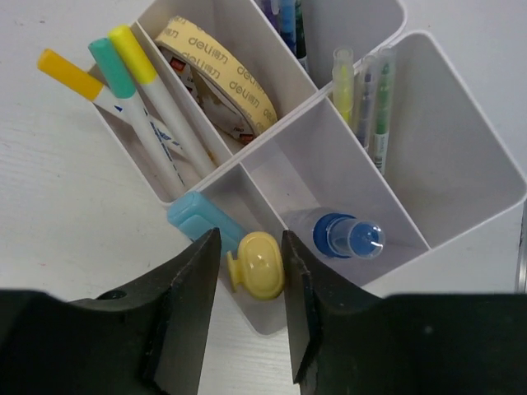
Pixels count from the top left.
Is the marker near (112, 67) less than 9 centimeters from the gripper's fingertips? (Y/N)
N
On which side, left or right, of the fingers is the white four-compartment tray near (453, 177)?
Right
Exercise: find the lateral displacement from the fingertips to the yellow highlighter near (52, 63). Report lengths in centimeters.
10.5 centimeters to the left
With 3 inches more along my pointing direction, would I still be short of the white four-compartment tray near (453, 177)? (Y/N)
N
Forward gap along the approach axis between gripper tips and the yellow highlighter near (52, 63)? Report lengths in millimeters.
80 millimeters
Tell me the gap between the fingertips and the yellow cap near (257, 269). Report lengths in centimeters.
3.1 centimeters
